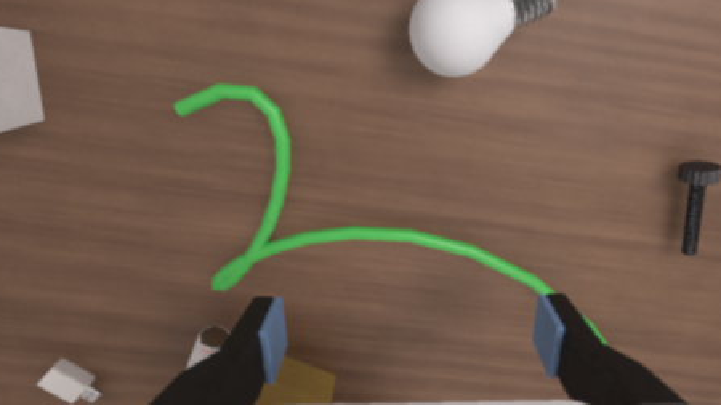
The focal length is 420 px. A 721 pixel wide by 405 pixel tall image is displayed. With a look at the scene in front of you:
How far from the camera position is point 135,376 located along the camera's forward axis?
0.224 m

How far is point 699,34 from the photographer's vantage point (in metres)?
0.140

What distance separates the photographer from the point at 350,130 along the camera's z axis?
0.166 metres

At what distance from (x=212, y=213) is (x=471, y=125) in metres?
0.114

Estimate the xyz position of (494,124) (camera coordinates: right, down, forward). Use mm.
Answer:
(53, -32, 160)

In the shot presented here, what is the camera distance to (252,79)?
16.1cm

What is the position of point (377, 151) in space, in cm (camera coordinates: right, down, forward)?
(0.8, -2.1, 16.8)

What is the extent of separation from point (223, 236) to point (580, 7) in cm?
16.8

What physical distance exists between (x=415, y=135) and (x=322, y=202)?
0.048m

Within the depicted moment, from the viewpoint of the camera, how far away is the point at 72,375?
218mm

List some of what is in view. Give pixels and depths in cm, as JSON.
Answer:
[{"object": "plug", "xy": [69, 383], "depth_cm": 21.7}, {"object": "bulb", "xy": [473, 20], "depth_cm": 12.0}, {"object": "bolt", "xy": [697, 181], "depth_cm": 14.9}]

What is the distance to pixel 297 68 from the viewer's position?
0.519ft

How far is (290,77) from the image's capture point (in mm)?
160

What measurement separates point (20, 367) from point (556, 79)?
11.00 inches

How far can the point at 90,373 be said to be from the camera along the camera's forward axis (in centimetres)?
22.4
